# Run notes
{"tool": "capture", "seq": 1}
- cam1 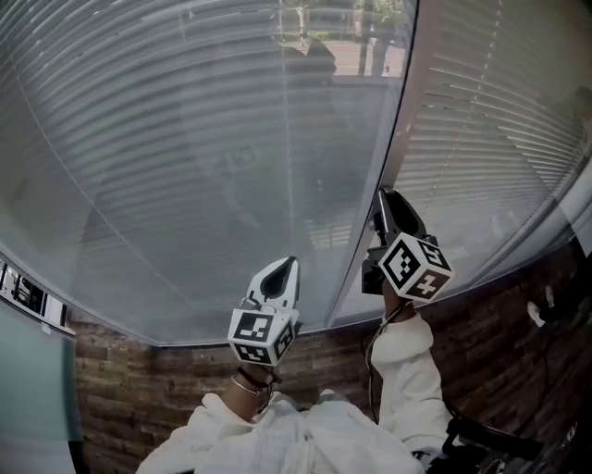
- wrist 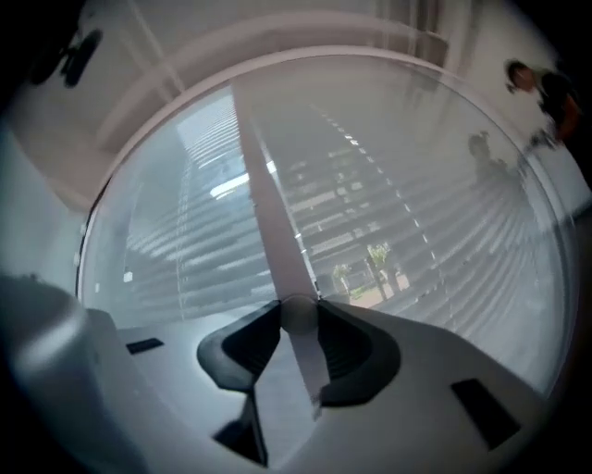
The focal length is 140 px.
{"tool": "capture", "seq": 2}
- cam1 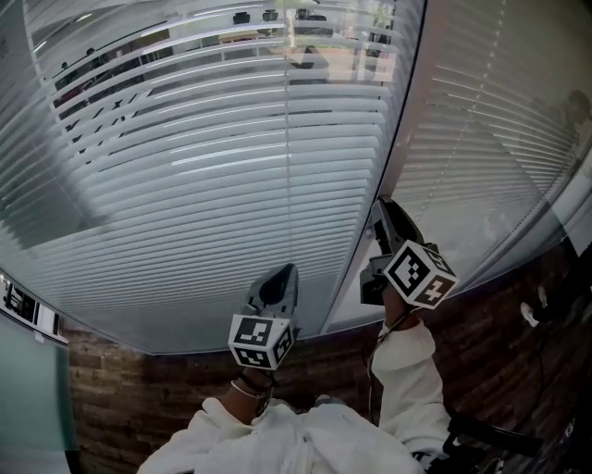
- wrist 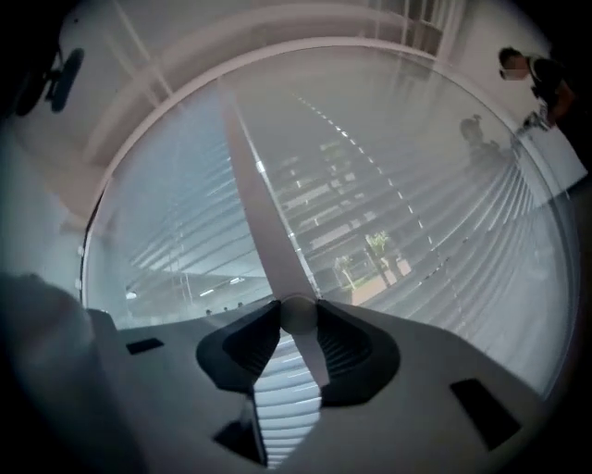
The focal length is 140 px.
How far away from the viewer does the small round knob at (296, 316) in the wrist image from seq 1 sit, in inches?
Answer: 4.1 in
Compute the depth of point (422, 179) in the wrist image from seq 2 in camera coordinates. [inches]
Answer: 5.7 in
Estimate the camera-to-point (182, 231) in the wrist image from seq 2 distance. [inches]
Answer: 7.6 in
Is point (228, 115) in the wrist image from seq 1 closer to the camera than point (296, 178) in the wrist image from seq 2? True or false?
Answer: false
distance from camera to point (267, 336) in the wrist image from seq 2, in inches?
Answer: 3.3 in
